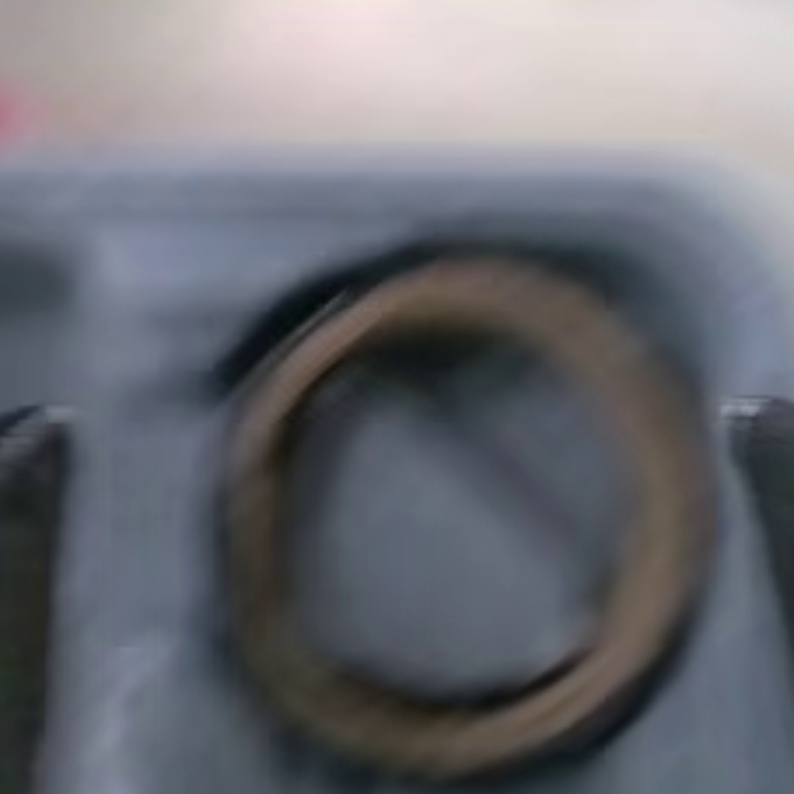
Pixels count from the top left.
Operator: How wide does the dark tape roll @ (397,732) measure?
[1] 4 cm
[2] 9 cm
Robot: 1
